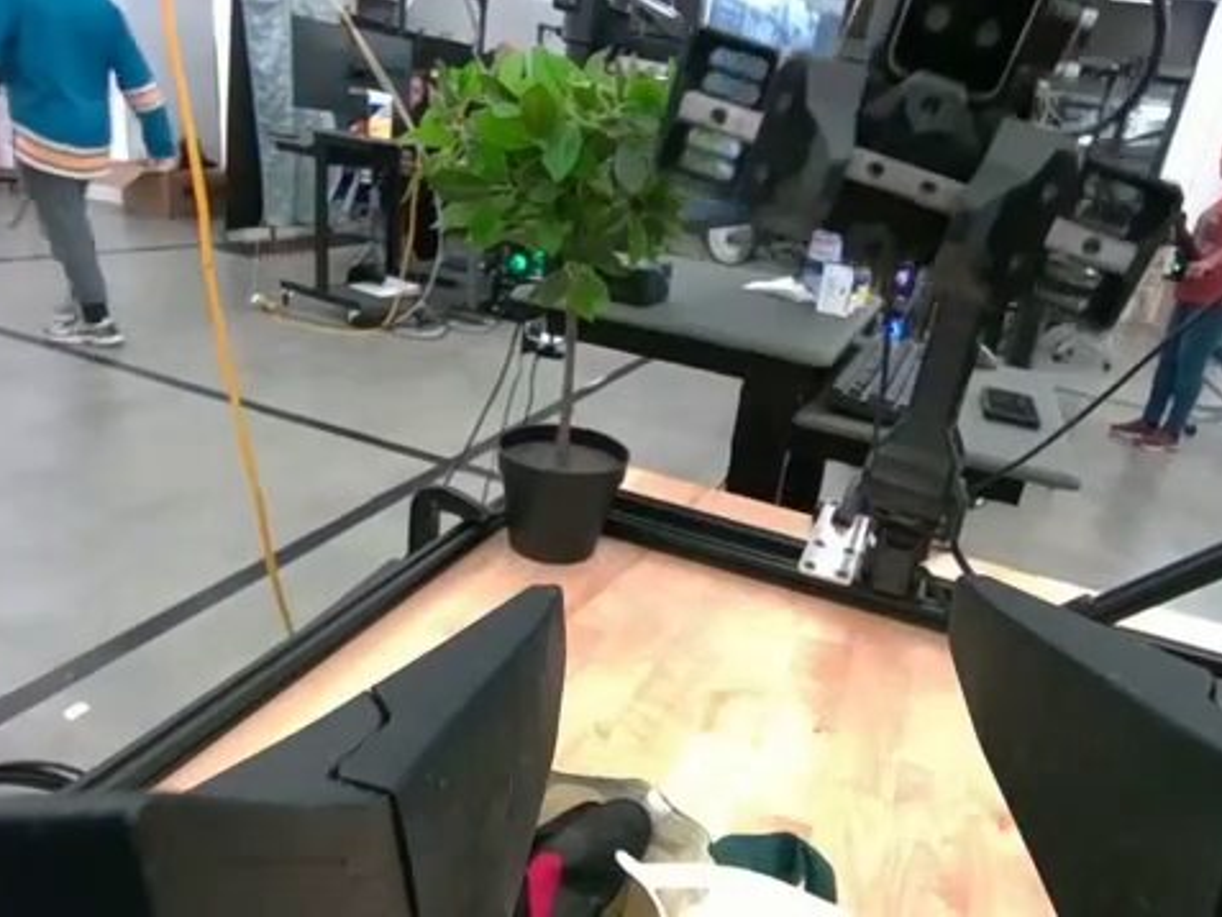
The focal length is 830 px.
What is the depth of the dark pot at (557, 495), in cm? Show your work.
Physical span ~ 9.6 cm
Opposite edges: (505, 494), (613, 494)
Span in pixels = 613 - 505 = 108 px
Depth = focal length * physical span / span in pixels = 830 * 9.6 / 108 = 73.8 cm
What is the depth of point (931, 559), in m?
0.874
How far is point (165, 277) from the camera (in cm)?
496.2
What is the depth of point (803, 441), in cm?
112.1
